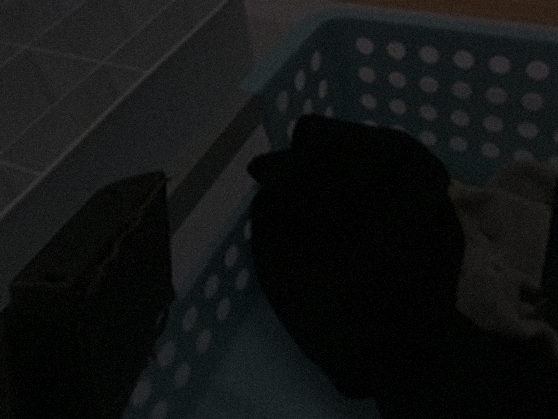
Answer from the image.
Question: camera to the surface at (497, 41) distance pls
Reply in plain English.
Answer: Looking through the camera, the surface at (497, 41) is about 22.5cm away.

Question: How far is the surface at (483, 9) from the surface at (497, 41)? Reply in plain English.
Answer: The distance of the surface at (483, 9) from the surface at (497, 41) is about 21.9cm.

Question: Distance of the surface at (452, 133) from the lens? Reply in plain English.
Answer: The z-distance from the camera to the surface at (452, 133) is 26.7cm.

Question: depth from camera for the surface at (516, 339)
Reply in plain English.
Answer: The distance from the camera to the surface at (516, 339) is 17.6cm.

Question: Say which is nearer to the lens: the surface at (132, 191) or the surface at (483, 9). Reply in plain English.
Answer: Looking at the surface at (132, 191) and the surface at (483, 9), what sits nearer the lens is the surface at (132, 191).

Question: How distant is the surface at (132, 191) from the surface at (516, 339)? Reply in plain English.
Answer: Going straight from the surface at (516, 339) to the surface at (132, 191) covers 13.4cm.

